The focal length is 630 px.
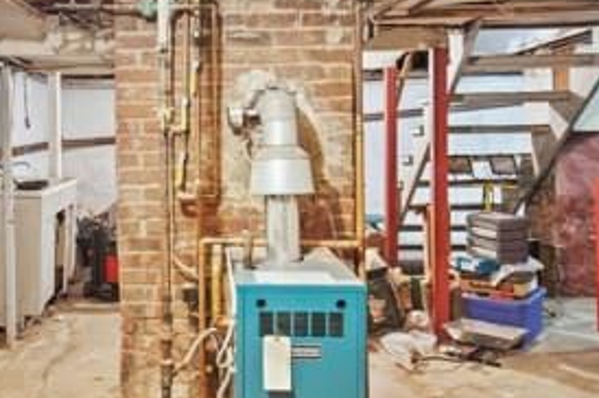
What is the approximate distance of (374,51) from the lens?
14.3 ft

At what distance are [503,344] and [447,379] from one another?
615 millimetres

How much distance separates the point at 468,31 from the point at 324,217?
1809 mm

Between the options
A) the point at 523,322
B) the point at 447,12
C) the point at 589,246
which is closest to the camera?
the point at 447,12

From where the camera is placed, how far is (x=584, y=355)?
4182mm

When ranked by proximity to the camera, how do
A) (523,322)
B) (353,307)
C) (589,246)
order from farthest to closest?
(589,246) → (523,322) → (353,307)

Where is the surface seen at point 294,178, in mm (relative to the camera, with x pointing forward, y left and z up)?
(2261, 30, 80)

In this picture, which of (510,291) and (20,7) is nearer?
(20,7)

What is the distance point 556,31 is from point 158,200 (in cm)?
323

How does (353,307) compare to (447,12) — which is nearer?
(353,307)

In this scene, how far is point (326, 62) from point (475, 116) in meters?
3.11

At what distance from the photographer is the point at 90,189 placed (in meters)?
6.48

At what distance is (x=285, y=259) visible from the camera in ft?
7.69

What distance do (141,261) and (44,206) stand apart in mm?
1815

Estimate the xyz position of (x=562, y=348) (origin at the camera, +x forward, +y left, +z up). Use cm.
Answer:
(429, -155, -88)

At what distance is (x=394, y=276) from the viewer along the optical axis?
4465mm

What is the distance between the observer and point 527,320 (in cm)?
433

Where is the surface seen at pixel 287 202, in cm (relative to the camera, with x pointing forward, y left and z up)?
(233, 5, -1)

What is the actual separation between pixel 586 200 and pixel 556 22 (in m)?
2.04

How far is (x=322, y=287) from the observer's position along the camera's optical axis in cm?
206

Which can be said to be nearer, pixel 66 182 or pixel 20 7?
pixel 20 7

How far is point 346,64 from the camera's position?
9.30 ft

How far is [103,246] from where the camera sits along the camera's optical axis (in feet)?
17.0
